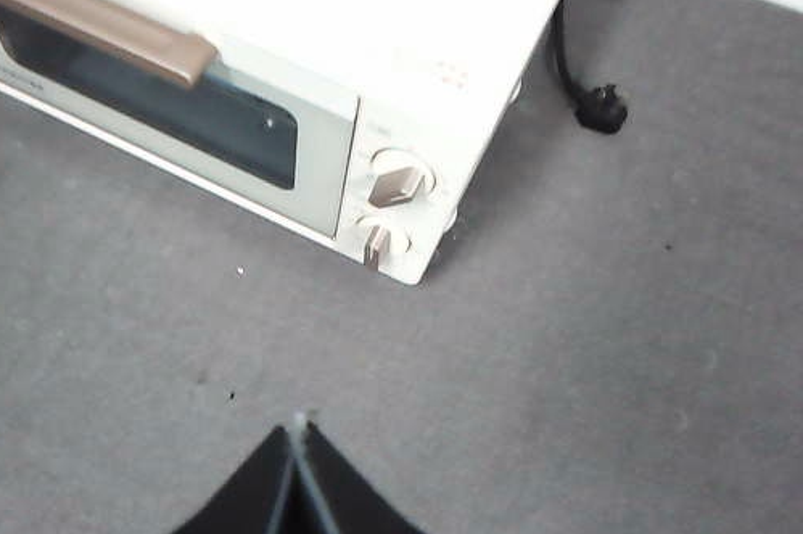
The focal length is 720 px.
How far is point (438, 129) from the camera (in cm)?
34.5
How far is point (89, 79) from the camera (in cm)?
47.6
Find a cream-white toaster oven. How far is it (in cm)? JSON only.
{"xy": [317, 71], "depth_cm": 35.2}
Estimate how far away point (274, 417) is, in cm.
49.1
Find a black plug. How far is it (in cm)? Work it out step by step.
Position in the image: (601, 111)
Opposite edges: (589, 92), (615, 132)
Apparent span = sqrt((615 - 589)^2 + (132 - 92)^2) = 48 px
Physical span: about 3.9 cm
Depth = focal length * physical span / apparent span = 720 * 3.9 / 48 = 58.5 cm
